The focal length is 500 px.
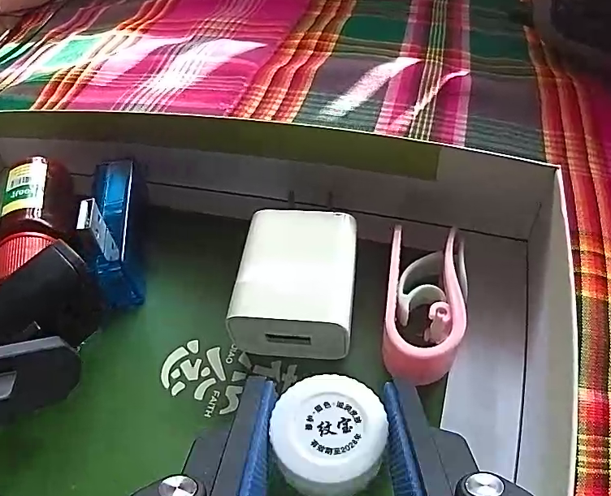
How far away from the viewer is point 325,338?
0.129m

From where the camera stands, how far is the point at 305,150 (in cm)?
15.9

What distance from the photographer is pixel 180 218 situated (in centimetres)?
17.9

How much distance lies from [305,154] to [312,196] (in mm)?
16

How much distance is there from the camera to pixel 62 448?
12.5 centimetres

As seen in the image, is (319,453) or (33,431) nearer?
(319,453)

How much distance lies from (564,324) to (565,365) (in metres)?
0.011

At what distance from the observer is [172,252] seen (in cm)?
16.8

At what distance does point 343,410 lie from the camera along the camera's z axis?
0.354ft

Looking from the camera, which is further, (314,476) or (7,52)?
(7,52)

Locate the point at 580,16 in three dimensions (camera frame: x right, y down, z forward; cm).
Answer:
(14.8, -12.8, 22.1)

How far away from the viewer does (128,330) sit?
15.0 centimetres

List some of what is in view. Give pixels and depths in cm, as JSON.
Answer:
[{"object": "blue USB gadget", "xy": [119, 235], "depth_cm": 15.0}, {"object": "red-capped jar", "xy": [29, 210], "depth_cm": 14.6}, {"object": "shallow green-and-white box", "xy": [213, 127], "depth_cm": 16.3}, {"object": "small white round jar", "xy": [327, 437], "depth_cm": 10.3}, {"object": "white charger", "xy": [293, 282], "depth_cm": 13.2}]

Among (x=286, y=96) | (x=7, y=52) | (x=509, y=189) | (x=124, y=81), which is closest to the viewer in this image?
(x=509, y=189)

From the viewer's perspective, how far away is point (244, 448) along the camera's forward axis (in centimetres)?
8.9

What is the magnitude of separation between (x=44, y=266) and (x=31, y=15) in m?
0.370

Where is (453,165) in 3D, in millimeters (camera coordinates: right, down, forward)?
(45, -25, 146)

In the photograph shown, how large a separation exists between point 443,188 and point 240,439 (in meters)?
0.100
